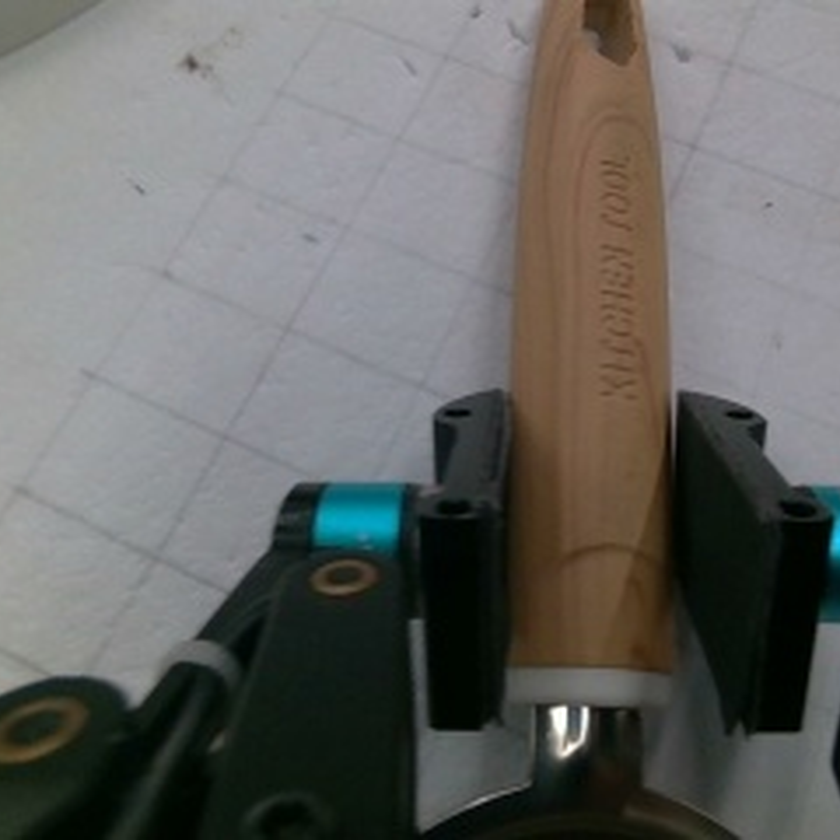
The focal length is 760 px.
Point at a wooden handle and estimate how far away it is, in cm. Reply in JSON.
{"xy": [593, 390], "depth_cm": 8.7}
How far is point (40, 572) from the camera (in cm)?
10.9
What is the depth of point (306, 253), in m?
0.125
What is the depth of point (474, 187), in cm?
12.9
